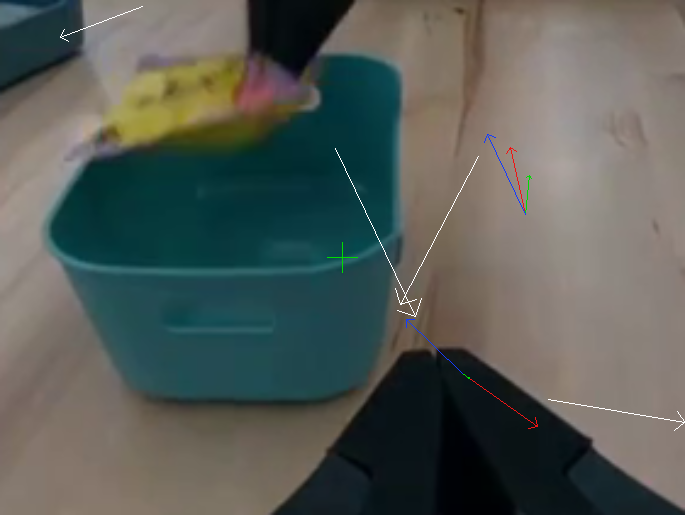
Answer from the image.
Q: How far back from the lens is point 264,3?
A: 24.6cm, roughly.
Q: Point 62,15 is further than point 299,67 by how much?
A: Looks like 23.2cm.
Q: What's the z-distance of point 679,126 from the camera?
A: That's 38.7cm.
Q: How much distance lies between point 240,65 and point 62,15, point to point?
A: Best guess: 31.0cm.
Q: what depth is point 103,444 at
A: 23.2cm, roughly.
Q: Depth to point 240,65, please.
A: Depth: 23.1cm.
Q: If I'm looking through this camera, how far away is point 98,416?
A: Somewhere near 24.3cm.
